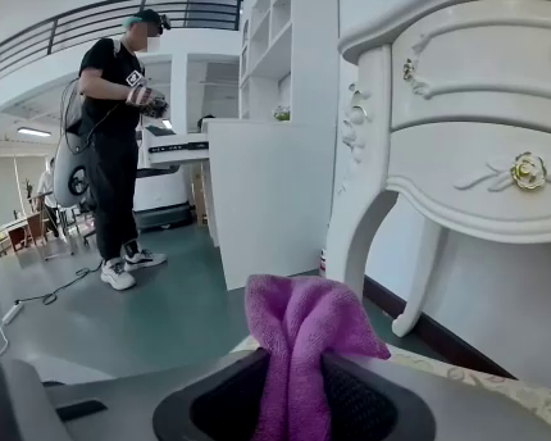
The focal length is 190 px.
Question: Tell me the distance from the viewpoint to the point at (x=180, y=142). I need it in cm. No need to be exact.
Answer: 72 cm.

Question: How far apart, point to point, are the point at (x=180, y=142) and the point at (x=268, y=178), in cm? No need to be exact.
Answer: 39 cm.

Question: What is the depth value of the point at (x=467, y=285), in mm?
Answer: 394 mm.

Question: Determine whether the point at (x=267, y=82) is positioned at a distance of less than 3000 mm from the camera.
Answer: Yep.

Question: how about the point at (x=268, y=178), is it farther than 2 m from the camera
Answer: Nope.

